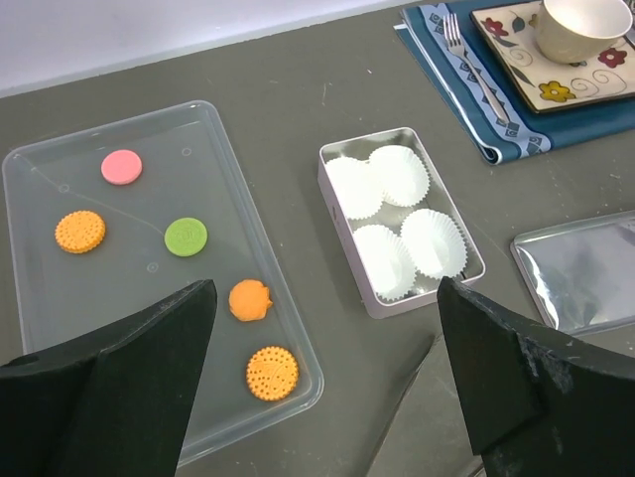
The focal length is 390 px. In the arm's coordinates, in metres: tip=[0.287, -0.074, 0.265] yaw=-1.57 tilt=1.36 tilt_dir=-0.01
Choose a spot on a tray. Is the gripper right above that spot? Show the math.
Tray: at (71, 295)
Going straight down, the gripper lands at: (317, 380)
Gap right in the picture ≈ -0.250 m
Gap up in the picture ≈ 0.077 m
Picture right, in the arm's axes = (cos(yaw), sin(yaw)) = (cos(-1.57), sin(-1.57)) = (0.001, -1.000)
Picture up, in the arm's axes = (-sin(yaw), cos(yaw)) = (1.000, 0.001)
Move = gap right * picture right + gap up * picture up = -0.250 * (0.001, -1.000) + 0.077 * (1.000, 0.001) = (0.077, 0.250) m
Goal = tip + move = (0.287, -0.074) + (0.077, 0.250) = (0.364, 0.176) m
Distance to move = sqrt(0.077^2 + 0.250^2) = 0.262 m
Lined up (within 0.02 m)? 0.262 >= 0.02, so no
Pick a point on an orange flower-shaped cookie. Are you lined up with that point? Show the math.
Orange flower-shaped cookie: at (250, 302)
Going straight down, the gripper lands at: (317, 380)
Gap right in the picture ≈ -0.066 m
Gap up in the picture ≈ 0.069 m
Picture right, in the arm's axes = (cos(yaw), sin(yaw)) = (cos(-1.57), sin(-1.57)) = (0.001, -1.000)
Picture up, in the arm's axes = (-sin(yaw), cos(yaw)) = (1.000, 0.001)
Move = gap right * picture right + gap up * picture up = -0.066 * (0.001, -1.000) + 0.069 * (1.000, 0.001) = (0.069, 0.066) m
Goal = tip + move = (0.287, -0.074) + (0.069, 0.066) = (0.356, -0.008) m
Distance to move = sqrt(0.069^2 + 0.066^2) = 0.095 m
Lined up (within 0.02 m)? 0.095 >= 0.02, so no
